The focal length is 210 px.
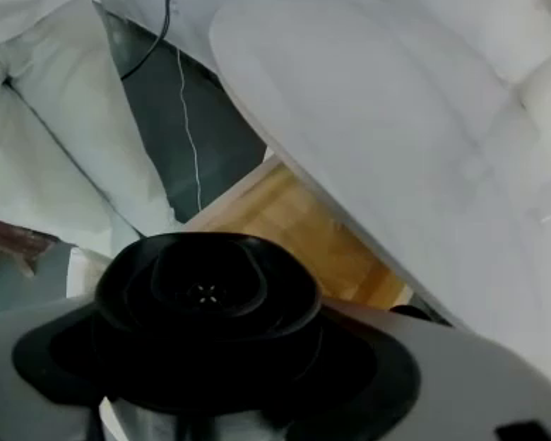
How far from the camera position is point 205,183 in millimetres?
973

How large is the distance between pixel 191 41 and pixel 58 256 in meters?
1.41

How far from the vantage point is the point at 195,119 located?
1065 mm

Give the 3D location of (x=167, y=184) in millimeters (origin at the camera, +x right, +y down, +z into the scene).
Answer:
(-526, -173, 943)

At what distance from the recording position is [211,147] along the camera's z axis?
1.03 m

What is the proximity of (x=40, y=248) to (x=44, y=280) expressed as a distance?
138 millimetres

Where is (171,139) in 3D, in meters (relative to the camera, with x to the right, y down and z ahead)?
(-0.554, -0.446, 1.012)

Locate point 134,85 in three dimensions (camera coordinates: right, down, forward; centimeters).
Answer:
(-95.0, -96.2, 109.9)

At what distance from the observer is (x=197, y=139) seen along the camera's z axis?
1031 mm

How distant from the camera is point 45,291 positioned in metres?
0.52

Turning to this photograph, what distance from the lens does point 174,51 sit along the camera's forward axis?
1.18 meters

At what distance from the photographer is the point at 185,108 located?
3.544ft

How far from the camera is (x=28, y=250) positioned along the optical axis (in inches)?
18.64

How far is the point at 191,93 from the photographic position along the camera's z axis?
1.12m
